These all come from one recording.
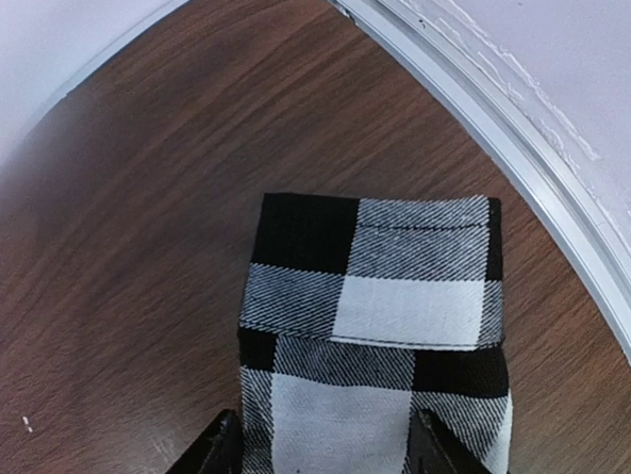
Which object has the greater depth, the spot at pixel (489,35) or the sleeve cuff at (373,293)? Between the spot at pixel (489,35) and the sleeve cuff at (373,293), the more distant from the lens is the spot at pixel (489,35).
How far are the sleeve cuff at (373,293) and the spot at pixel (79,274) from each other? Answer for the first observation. The estimated distance from the spot at pixel (79,274) to the sleeve cuff at (373,293) is 11.3 cm.
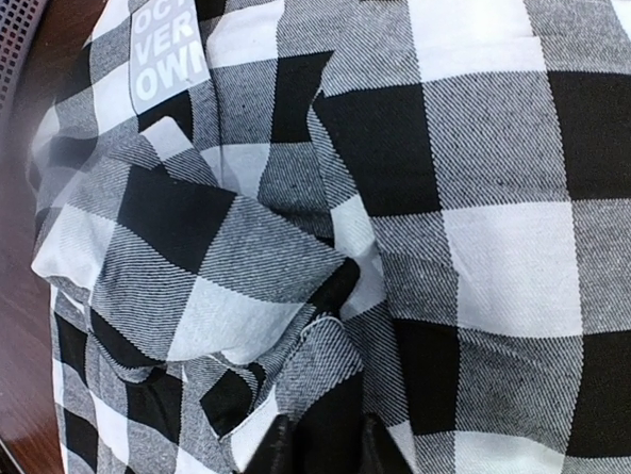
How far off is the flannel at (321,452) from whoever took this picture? The distance between the lens and the flannel at (321,452) is 8.3 cm.
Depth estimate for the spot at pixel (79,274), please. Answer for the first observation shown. The range from the camera to the spot at pixel (79,274) is 12.2 cm.
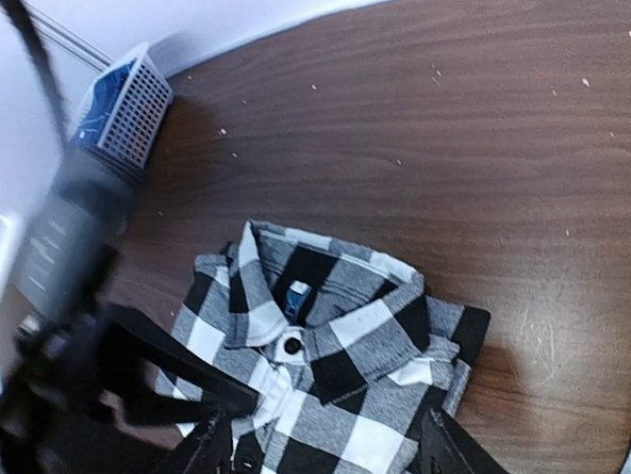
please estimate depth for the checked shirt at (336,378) Measured from the camera, the checked shirt at (336,378) is 20.9 cm away.
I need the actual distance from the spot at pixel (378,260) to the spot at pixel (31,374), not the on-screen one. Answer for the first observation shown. A straight line from the spot at pixel (378,260) to the spot at pixel (31,374) would be 15.2 cm long.
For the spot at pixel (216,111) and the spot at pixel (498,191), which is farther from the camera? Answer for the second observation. Between the spot at pixel (216,111) and the spot at pixel (498,191), the greater distance from the camera belongs to the spot at pixel (216,111).
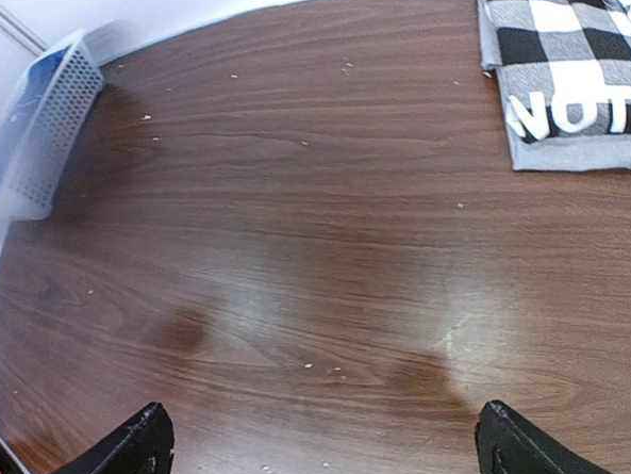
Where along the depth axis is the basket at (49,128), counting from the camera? The camera is separated from the basket at (49,128) by 42.2 cm.
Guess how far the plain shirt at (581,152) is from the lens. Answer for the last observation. The plain shirt at (581,152) sits 21.3 cm from the camera.
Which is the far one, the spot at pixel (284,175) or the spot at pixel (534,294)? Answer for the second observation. Between the spot at pixel (534,294) and the spot at pixel (284,175), the one that lies farther from the camera is the spot at pixel (284,175).
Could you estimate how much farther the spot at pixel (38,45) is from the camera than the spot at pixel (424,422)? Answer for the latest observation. The spot at pixel (38,45) sits deeper in the scene than the spot at pixel (424,422), by 33.6 cm.
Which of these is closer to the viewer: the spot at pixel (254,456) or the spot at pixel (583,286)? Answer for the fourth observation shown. Checking the spot at pixel (254,456) against the spot at pixel (583,286), the one with less depth is the spot at pixel (583,286).
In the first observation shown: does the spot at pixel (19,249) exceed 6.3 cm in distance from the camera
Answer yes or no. yes
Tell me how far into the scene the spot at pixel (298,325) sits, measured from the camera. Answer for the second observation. The camera is separated from the spot at pixel (298,325) by 11.8 cm.
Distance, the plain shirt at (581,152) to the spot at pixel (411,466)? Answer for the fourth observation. The actual distance between the plain shirt at (581,152) and the spot at pixel (411,466) is close to 25.5 cm.
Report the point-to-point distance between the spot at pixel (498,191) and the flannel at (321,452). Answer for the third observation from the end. The spot at pixel (498,191) and the flannel at (321,452) are 8.6 cm apart.
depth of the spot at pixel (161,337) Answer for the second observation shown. Seen from the camera, the spot at pixel (161,337) lies at a depth of 11.4 cm.
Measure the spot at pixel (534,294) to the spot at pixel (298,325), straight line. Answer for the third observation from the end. The real-world distance between the spot at pixel (534,294) and the spot at pixel (298,325) is approximately 7.5 cm.
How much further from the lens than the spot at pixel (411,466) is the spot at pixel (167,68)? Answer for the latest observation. The spot at pixel (167,68) sits deeper in the scene than the spot at pixel (411,466), by 25.7 cm.
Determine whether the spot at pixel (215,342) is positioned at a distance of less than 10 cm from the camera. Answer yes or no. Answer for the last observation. no
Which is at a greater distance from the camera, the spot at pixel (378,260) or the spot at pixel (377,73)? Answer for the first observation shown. Between the spot at pixel (378,260) and the spot at pixel (377,73), the more distant from the lens is the spot at pixel (377,73).
